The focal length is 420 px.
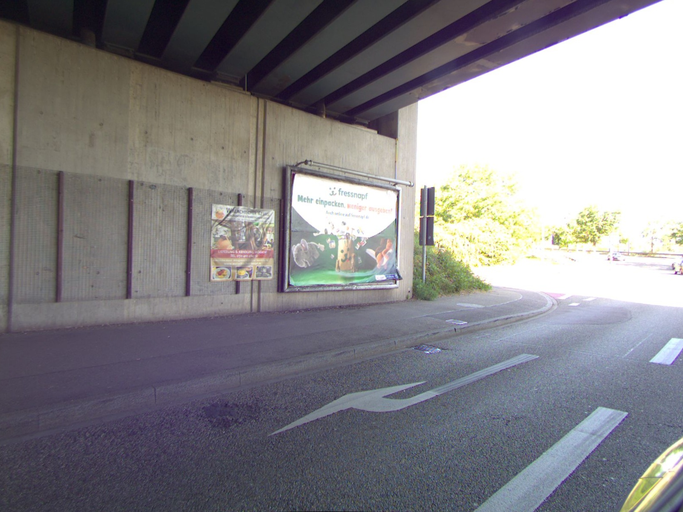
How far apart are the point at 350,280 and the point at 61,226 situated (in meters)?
6.30

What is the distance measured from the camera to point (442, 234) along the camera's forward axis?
49.8m

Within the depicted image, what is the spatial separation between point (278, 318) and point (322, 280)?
2122 millimetres

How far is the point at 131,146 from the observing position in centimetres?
728

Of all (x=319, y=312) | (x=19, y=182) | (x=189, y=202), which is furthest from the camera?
(x=319, y=312)

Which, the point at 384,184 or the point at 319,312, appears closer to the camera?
the point at 319,312

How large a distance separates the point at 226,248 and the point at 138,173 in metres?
2.13

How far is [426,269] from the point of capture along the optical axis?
14658 millimetres

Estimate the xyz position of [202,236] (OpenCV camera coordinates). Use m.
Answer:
(-2.71, -0.37, 8.17)

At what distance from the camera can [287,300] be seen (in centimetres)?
956

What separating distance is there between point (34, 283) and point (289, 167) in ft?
17.0

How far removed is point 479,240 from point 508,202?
34.6 feet

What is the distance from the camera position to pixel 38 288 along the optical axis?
6.39 metres

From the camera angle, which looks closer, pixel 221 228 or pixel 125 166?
pixel 125 166

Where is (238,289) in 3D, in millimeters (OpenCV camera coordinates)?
(-2118, 669, 8681)

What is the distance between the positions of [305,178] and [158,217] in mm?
3459

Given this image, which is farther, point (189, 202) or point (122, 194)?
point (189, 202)

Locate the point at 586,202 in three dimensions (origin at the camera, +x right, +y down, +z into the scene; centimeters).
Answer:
(3047, -638, 5382)

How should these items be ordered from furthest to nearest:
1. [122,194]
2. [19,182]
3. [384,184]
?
[384,184] → [122,194] → [19,182]

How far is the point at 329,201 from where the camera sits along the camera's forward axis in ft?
33.4

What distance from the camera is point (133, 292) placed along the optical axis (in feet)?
24.1

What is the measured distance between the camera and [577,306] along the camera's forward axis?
1383 cm

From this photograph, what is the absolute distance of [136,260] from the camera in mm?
7401
